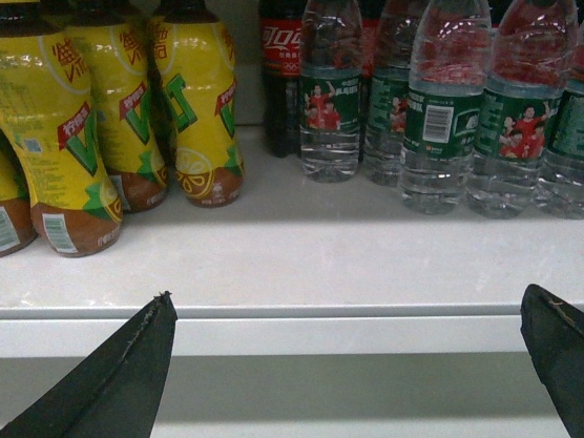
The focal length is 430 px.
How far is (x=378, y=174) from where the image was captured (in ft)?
1.489

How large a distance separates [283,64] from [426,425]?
1.443 feet

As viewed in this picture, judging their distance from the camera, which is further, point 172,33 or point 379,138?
point 379,138

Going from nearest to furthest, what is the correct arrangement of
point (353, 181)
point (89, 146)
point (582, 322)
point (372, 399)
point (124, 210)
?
point (582, 322) < point (89, 146) < point (124, 210) < point (353, 181) < point (372, 399)

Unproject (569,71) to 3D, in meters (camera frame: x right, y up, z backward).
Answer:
(0.226, 0.120, -0.334)

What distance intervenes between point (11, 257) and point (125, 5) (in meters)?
0.235

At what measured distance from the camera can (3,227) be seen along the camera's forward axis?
13.53 inches

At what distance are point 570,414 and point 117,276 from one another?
31.4cm

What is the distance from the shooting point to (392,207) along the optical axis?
416 mm

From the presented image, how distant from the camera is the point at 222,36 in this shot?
1.151 ft

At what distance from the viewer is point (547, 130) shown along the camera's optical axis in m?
0.348

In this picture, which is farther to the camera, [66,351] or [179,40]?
[179,40]

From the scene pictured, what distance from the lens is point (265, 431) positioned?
1.587 feet

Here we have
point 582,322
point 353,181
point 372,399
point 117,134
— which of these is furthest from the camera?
point 372,399

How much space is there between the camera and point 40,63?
0.912ft

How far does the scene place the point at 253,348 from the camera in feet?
0.987

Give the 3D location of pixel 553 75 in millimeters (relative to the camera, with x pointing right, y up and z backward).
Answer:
(205, 114, -323)

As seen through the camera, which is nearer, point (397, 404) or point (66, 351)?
point (66, 351)

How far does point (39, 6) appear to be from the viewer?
284 millimetres

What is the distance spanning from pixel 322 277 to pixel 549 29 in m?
0.256

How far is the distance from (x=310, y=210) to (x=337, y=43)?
15.9 cm

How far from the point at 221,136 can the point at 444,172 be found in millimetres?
205

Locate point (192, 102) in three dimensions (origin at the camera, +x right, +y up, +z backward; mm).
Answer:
(-84, 99, -362)
